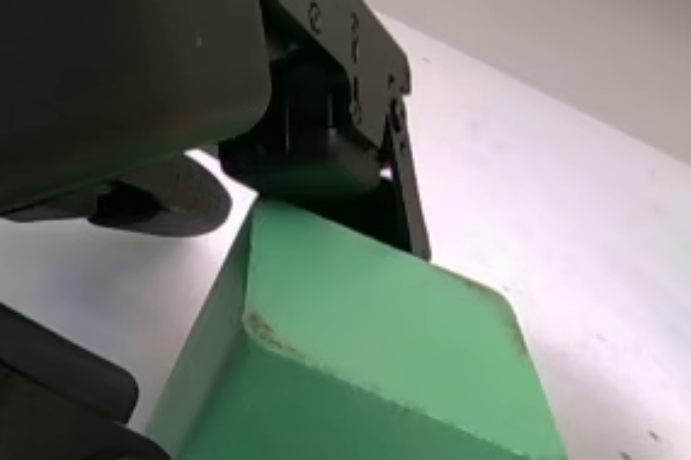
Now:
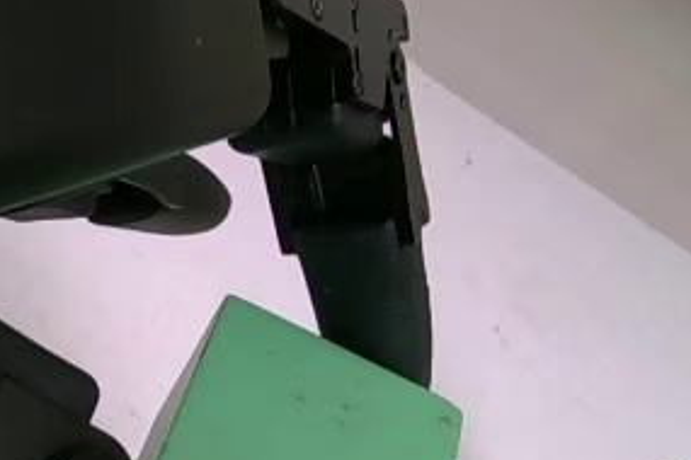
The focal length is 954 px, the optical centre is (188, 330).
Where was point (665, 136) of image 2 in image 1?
out of view
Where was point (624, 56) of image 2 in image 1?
out of view
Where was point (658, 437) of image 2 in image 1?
out of view
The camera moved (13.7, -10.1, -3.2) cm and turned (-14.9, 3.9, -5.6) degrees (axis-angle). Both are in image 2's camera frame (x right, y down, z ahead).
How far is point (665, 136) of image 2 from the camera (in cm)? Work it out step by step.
Same point in image 1: out of view, so can't triangulate
Depth by eye ≈ 63.2 cm
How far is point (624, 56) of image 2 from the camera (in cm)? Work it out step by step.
Same point in image 1: out of view, so can't triangulate
Depth by eye ≈ 59.6 cm
